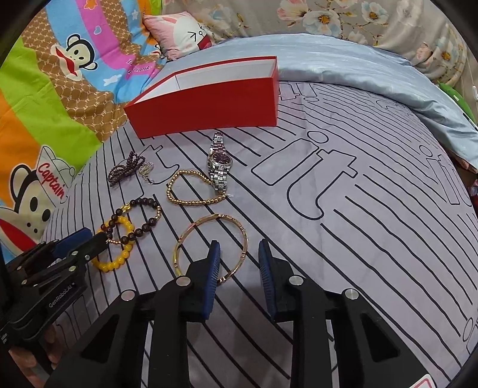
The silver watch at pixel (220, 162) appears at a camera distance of 18 centimeters.
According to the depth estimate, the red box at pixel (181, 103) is 21 centimeters from the camera.
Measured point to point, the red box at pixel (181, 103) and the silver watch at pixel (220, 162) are 11 centimeters apart.
